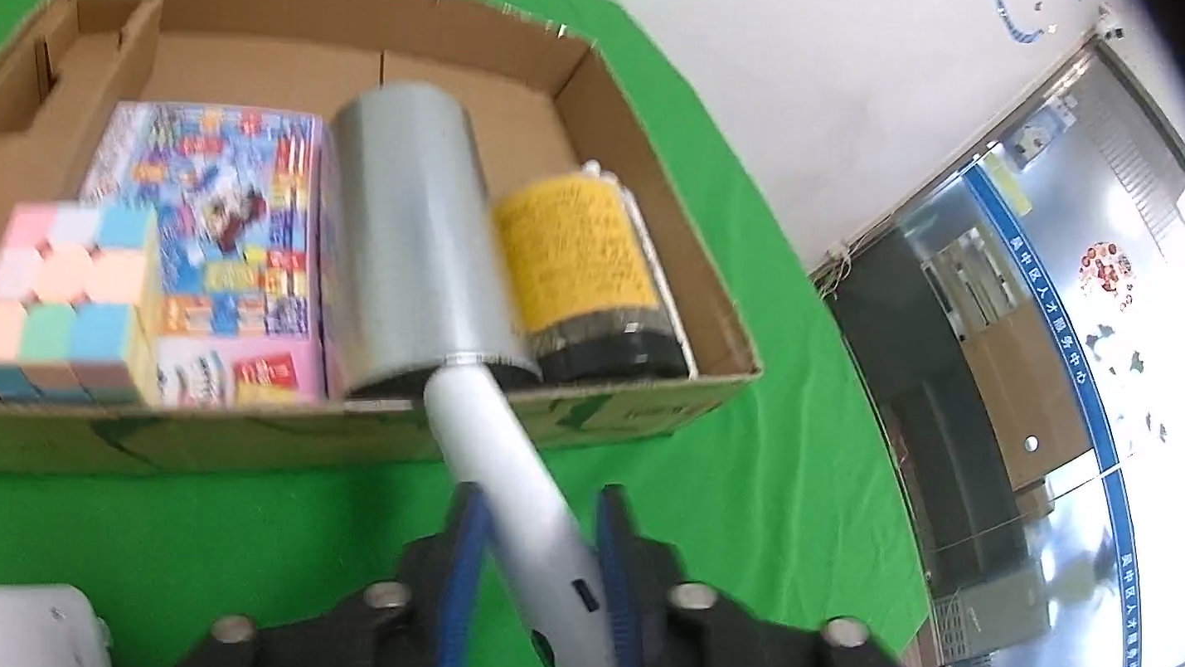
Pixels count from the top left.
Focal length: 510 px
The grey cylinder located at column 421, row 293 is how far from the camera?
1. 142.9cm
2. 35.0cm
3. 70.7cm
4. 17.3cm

4. 17.3cm

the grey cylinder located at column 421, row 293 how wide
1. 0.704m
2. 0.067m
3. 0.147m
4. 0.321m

2. 0.067m

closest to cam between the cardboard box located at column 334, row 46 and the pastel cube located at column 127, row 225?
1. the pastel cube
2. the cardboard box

1. the pastel cube

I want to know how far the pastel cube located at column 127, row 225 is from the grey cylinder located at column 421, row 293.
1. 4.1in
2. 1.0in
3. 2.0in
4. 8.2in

1. 4.1in

